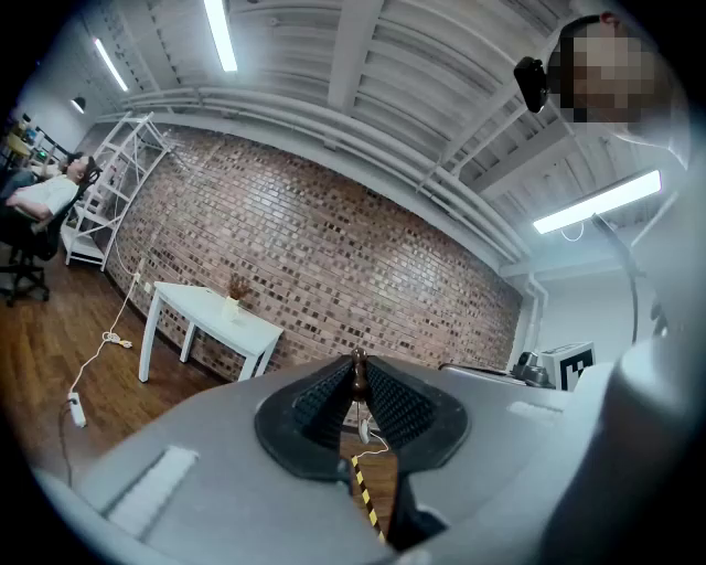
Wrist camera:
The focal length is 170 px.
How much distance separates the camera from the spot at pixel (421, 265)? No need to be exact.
Roughly 167 cm
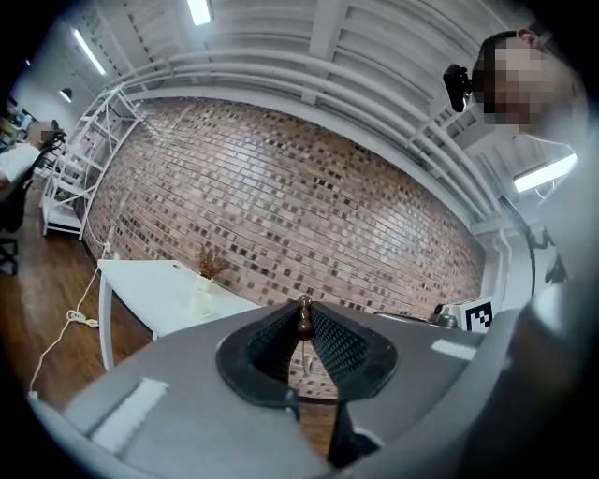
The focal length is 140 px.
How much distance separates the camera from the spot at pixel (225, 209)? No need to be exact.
Roughly 94 cm
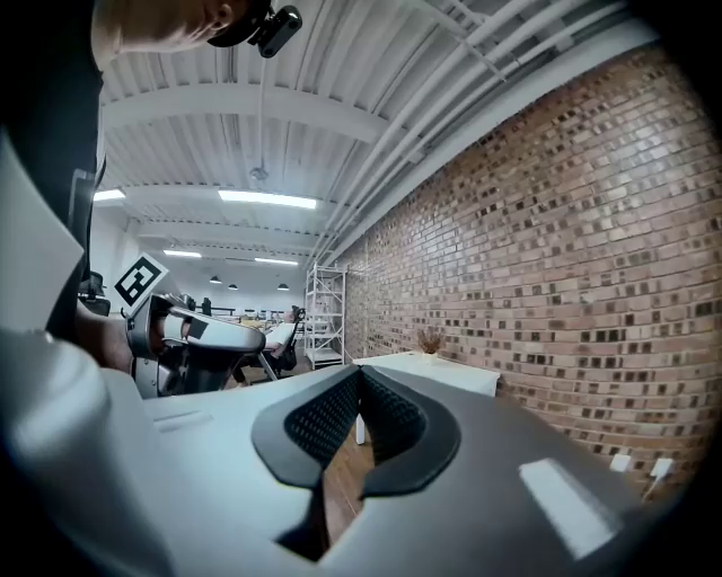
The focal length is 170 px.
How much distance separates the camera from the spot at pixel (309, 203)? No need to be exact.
Roughly 185 cm
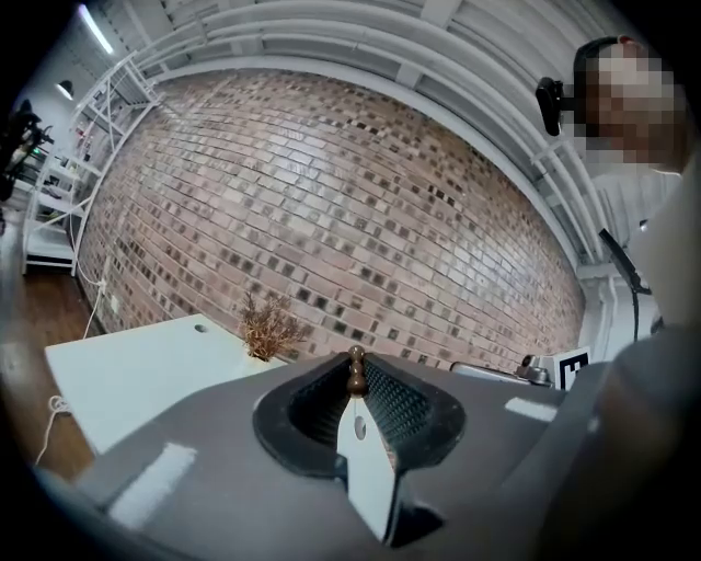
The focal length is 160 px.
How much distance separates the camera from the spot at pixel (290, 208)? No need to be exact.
Roughly 64 cm
